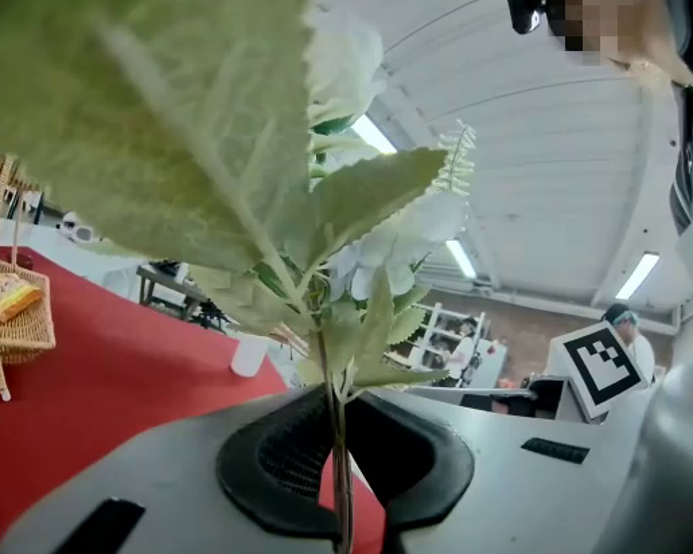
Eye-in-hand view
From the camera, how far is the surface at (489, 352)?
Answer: Approx. 3.17 m.
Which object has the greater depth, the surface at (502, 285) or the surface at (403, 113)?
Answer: The surface at (502, 285).
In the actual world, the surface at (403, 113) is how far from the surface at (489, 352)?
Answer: Approx. 3.88 m.
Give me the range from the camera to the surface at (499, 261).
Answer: Approx. 3.22 m.
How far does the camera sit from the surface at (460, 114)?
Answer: Approx. 1.40 m.
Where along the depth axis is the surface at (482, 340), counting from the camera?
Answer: Approx. 3.34 m.
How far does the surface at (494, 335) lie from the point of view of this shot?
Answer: Approx. 3.52 m.
